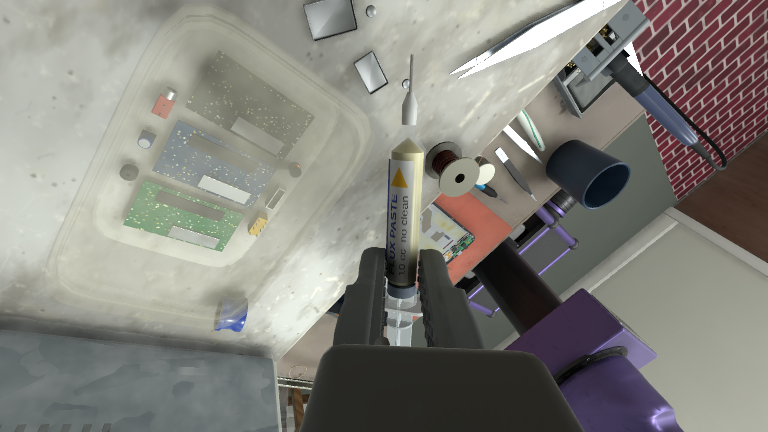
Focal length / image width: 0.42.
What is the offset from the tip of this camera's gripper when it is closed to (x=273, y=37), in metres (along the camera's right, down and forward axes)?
(-0.068, -0.119, 0.014)

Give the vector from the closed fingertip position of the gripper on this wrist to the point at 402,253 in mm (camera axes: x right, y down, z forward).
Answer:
(-1, -7, -15)

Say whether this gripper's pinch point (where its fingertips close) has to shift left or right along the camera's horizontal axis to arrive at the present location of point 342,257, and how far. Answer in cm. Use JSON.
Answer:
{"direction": "left", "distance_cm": 4.5}

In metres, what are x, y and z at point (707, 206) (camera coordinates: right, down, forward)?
(1.881, -0.055, 1.974)

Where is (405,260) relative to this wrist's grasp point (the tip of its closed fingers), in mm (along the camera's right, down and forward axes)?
(1, -3, -14)

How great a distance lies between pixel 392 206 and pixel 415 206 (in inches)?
0.39

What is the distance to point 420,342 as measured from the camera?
6.854ft

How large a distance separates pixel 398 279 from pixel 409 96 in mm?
80

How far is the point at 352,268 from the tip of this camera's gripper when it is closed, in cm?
14.5

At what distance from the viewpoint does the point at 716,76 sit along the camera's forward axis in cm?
152.8

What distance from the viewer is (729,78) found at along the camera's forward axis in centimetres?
156.4

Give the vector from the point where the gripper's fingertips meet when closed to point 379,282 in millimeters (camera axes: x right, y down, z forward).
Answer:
(-11, 2, -36)

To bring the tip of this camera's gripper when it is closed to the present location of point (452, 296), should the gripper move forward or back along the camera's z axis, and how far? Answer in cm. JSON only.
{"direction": "back", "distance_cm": 4.5}

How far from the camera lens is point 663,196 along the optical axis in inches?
78.42

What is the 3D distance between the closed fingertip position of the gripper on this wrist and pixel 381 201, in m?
0.11

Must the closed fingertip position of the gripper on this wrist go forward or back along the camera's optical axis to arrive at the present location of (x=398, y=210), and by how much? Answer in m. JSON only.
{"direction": "back", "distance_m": 0.020}

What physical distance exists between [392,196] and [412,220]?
1.4 cm

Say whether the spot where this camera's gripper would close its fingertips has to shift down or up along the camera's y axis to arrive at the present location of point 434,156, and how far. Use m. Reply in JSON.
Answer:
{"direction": "up", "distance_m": 0.069}

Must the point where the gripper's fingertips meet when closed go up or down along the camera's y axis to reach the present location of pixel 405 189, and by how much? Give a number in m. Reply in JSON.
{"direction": "up", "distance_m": 0.035}

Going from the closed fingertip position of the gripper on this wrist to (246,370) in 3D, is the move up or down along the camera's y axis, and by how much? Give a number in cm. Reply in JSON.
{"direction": "down", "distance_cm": 11.3}
